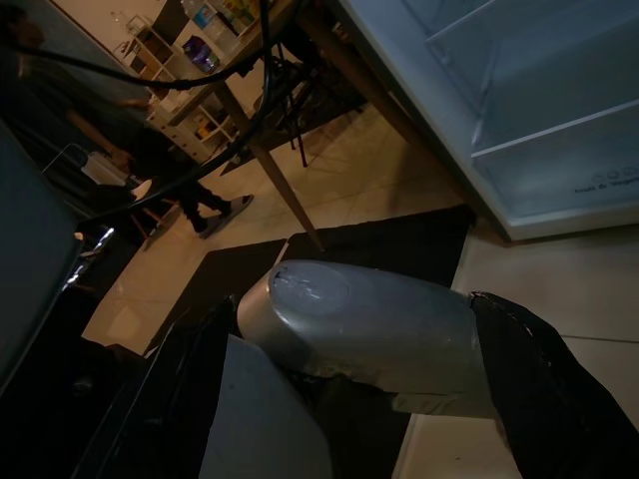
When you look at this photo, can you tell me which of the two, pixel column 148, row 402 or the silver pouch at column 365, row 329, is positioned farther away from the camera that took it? the silver pouch at column 365, row 329
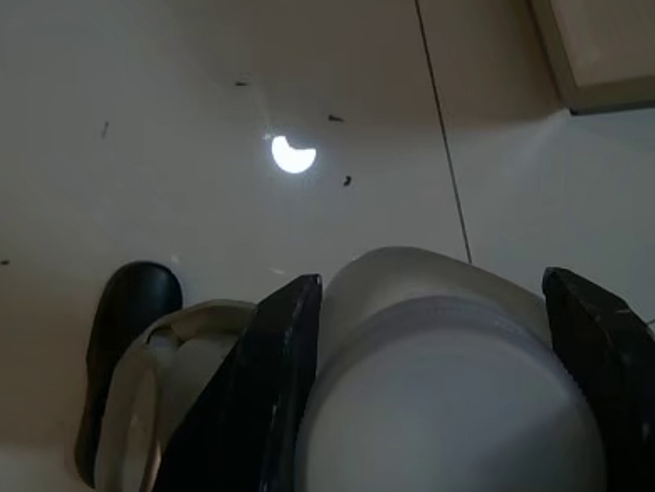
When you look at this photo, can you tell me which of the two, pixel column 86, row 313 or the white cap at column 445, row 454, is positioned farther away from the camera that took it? pixel column 86, row 313
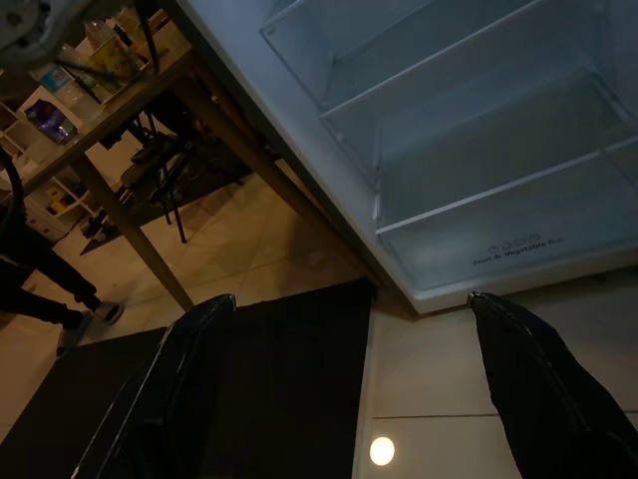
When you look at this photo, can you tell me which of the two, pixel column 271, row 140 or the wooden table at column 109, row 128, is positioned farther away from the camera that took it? the wooden table at column 109, row 128
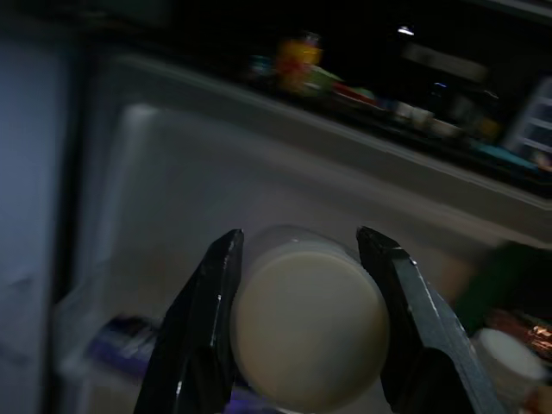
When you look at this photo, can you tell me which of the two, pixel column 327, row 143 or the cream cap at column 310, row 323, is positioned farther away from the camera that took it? pixel column 327, row 143
